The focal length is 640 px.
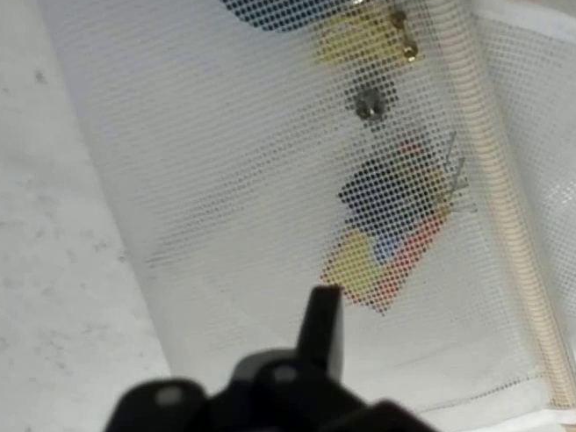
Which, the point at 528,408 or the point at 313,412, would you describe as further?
the point at 528,408

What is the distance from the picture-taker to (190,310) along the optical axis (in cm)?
37.8

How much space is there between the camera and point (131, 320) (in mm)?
404

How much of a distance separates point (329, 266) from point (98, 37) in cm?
14.4

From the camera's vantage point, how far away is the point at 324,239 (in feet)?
1.023

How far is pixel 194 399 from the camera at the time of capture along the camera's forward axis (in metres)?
0.110

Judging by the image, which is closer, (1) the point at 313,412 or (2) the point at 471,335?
(1) the point at 313,412

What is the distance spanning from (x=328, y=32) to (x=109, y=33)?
100 millimetres

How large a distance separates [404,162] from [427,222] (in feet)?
0.103

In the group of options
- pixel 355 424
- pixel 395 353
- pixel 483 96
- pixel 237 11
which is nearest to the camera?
pixel 355 424

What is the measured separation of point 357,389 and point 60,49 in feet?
0.756

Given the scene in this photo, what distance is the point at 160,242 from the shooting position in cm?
35.5

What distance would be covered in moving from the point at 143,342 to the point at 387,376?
0.155 metres

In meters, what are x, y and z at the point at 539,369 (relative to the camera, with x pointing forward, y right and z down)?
(0.284, 0.117, 0.072)

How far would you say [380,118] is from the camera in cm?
25.8

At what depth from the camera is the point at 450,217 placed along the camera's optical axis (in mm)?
270

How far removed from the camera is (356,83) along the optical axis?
0.254 metres

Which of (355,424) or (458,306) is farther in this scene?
(458,306)

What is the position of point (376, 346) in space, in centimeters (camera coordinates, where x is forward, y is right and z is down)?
(34.2, 4.8, 7.0)

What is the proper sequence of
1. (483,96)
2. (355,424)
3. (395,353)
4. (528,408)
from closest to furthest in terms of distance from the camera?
1. (355,424)
2. (483,96)
3. (528,408)
4. (395,353)

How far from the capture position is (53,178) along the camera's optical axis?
1.157 ft

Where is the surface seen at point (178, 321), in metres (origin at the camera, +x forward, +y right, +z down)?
(0.389, -0.062, 0.062)

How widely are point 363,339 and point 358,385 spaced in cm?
4.0
